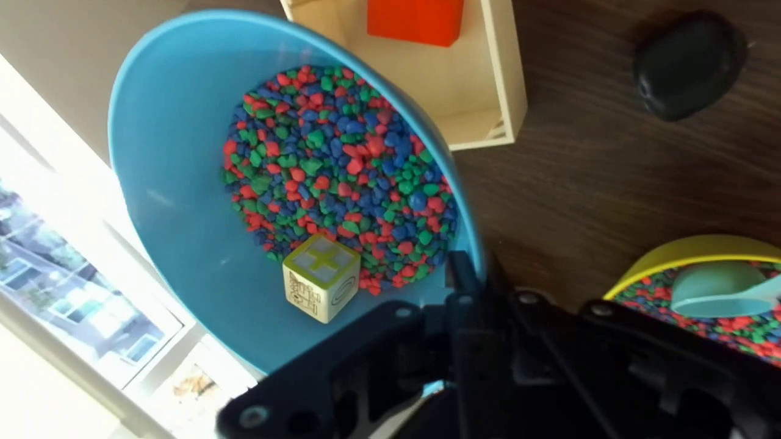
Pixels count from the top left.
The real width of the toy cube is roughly 4.1 centimetres.
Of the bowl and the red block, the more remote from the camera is the red block.
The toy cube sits 21.5 centimetres from the camera.
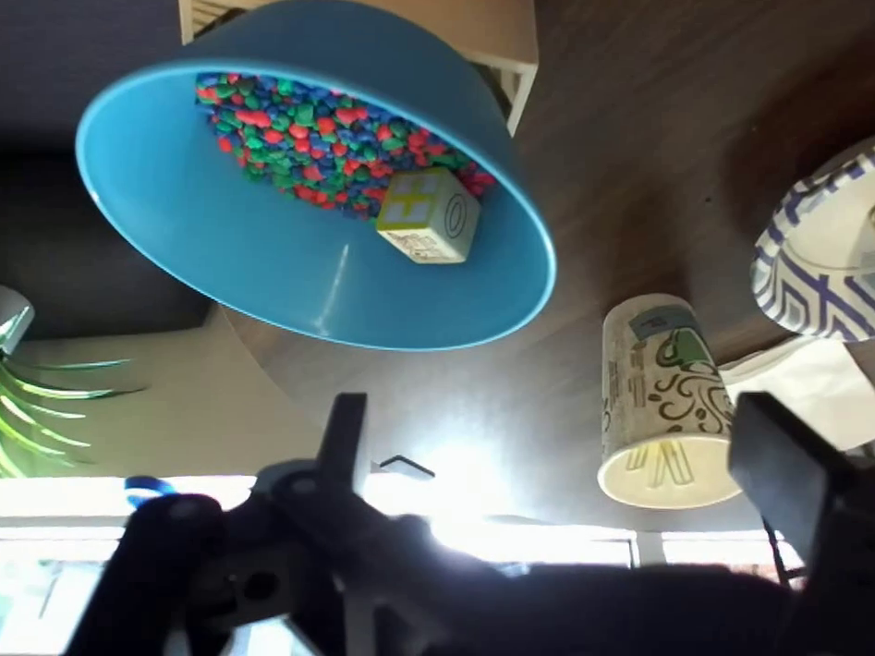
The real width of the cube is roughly 4.2 centimetres.
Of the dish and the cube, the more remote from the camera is the dish.
